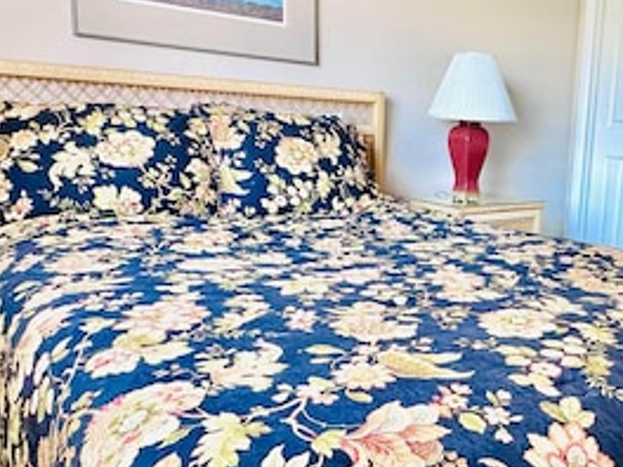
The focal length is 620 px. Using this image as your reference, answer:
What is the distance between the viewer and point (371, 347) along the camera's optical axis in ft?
3.08

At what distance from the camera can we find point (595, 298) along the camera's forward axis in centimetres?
118

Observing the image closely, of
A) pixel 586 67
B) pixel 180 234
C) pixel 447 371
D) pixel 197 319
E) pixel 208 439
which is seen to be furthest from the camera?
pixel 586 67

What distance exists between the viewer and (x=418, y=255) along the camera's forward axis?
1.59 meters

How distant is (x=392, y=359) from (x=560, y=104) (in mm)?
3277

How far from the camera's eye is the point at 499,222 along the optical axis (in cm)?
295

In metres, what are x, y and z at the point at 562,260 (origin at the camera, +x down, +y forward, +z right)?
(0.07, 1.52, 0.66)

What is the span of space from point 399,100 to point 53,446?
2.52m

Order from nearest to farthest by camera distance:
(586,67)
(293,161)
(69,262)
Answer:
(69,262)
(293,161)
(586,67)

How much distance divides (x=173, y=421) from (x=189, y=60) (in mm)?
2099

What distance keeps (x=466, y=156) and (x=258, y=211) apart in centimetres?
127

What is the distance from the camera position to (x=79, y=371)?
3.07 ft

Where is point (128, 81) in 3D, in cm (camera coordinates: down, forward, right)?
(-54, 247, -61)

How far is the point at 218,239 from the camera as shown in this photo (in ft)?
5.73

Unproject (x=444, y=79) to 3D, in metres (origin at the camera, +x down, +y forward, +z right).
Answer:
(-0.77, 3.06, 0.69)

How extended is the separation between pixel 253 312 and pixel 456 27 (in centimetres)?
257

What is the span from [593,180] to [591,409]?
328 cm

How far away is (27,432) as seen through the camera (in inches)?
42.6

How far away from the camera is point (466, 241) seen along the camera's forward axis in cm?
177

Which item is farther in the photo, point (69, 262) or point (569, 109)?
point (569, 109)

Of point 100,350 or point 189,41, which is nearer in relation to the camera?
point 100,350

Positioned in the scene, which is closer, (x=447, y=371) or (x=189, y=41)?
(x=447, y=371)

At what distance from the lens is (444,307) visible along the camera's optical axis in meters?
1.14
